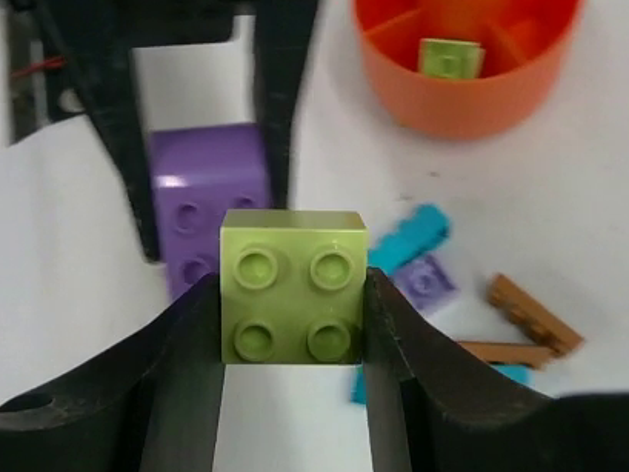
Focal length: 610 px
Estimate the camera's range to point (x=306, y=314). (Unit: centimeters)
Looks like 13 cm.

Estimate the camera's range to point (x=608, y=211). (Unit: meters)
The camera is 0.41 m from point (x=608, y=211).

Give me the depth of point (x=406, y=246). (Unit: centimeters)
40 cm.

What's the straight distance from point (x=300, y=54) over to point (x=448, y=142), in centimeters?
About 31 cm apart.

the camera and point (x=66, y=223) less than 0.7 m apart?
Yep

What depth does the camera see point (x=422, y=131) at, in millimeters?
Close to 431 mm.

